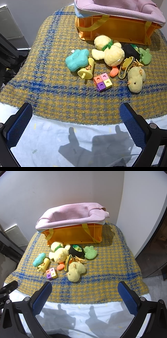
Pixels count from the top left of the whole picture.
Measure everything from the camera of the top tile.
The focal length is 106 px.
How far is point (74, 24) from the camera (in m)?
0.396
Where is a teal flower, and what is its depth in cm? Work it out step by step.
Position in the image: (77, 60)
Endpoints: (65, 64), (89, 54)
Size in pixels = sqrt((89 - 65)**2 + (64 - 54)**2) = 26 px
Physical size ~ 7.1 cm
Distance from the camera = focal length * physical size / size in pixels = 106 * 7.1 / 26 = 28.9 cm
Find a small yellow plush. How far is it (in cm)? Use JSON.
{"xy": [136, 80], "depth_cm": 24.2}
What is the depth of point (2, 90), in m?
0.277
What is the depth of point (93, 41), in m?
0.342
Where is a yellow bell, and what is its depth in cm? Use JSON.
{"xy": [87, 72], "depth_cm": 27.2}
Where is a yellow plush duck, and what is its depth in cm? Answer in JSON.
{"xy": [110, 53], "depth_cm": 27.0}
